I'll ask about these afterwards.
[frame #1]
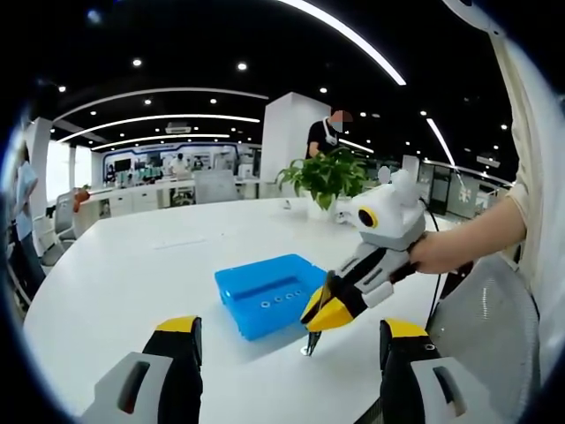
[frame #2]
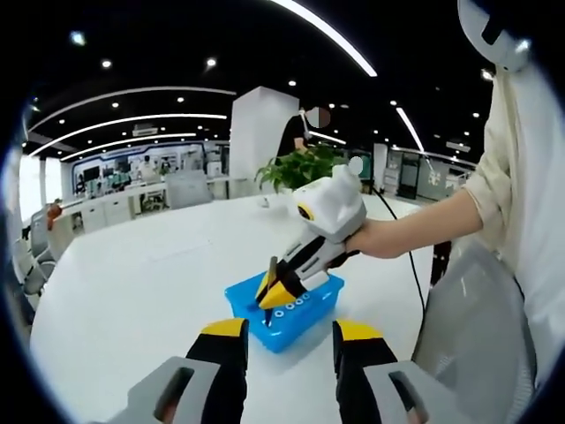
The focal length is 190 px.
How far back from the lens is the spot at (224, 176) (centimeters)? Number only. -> 322.7
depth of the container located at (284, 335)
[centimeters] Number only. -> 21.1
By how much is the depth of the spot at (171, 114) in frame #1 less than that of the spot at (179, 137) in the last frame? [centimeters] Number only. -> 77.0
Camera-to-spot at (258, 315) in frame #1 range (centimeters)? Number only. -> 20.5
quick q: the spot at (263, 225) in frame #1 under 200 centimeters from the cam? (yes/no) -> Yes
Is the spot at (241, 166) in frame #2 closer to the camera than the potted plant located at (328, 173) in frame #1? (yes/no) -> No
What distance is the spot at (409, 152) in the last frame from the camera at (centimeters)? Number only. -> 462.5
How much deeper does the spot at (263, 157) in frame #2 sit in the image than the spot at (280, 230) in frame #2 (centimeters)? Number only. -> 228.9
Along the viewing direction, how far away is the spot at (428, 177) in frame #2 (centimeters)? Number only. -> 436.4
